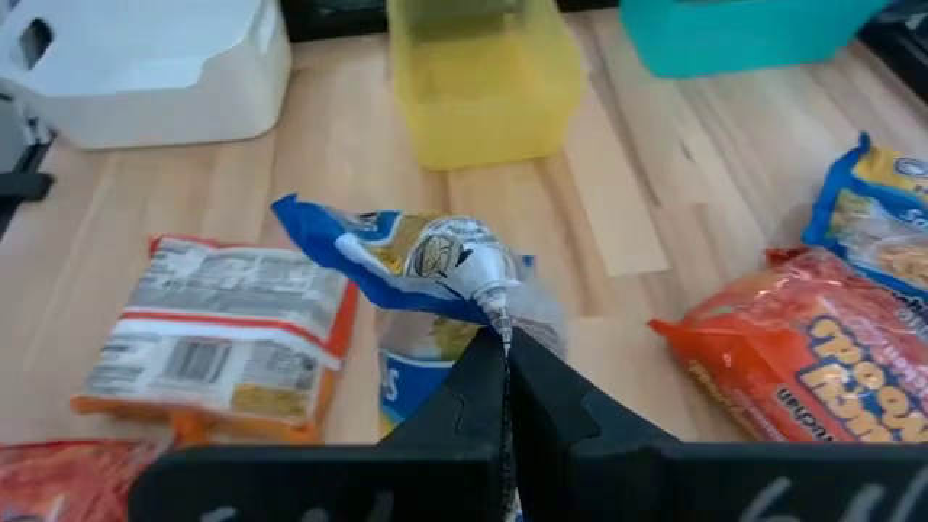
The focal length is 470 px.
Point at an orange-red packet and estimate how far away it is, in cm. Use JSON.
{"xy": [224, 353], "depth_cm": 24.5}
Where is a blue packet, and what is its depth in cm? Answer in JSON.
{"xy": [867, 225], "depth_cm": 28.5}
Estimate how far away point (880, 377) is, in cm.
21.8
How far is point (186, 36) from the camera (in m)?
0.431
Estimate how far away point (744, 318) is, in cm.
23.7
